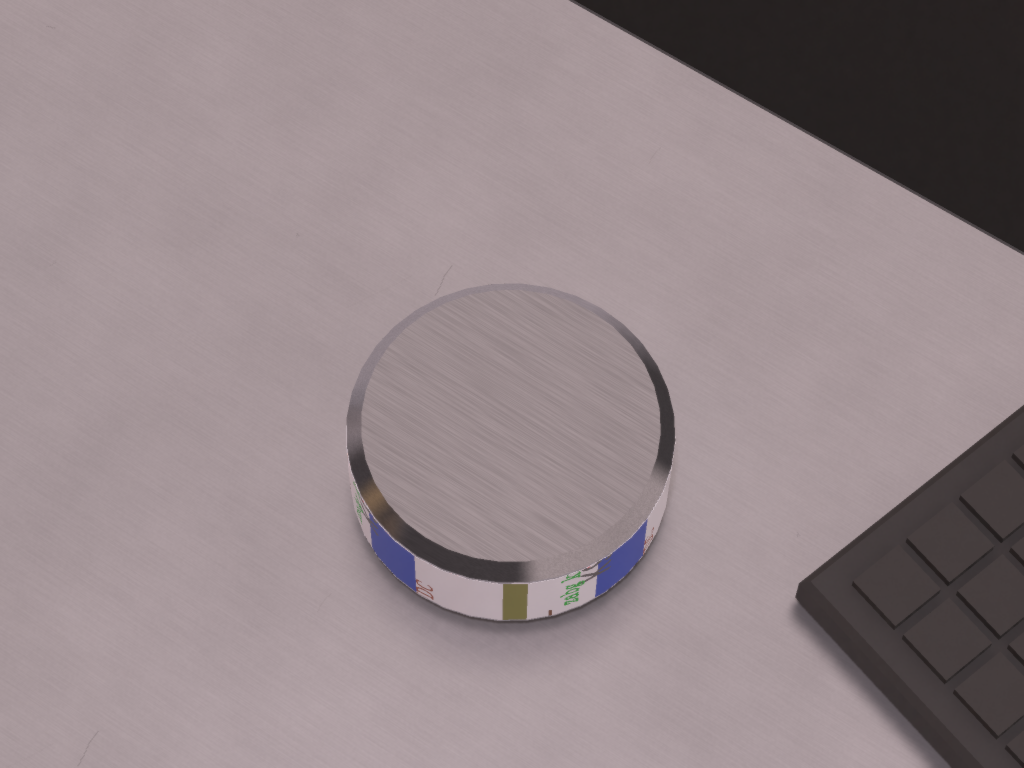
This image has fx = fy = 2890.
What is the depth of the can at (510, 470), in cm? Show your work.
Physical size: about 8.8 cm
Edge pixels: (510, 284), (510, 620)
Size in pixels = 620 - 284 = 336 px
Distance from the camera = focal length * physical size / size in pixels = 2890 * 8.8 / 336 = 75.7 cm
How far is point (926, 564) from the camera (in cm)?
74.8
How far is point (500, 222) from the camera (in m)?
0.806
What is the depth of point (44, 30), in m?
0.832
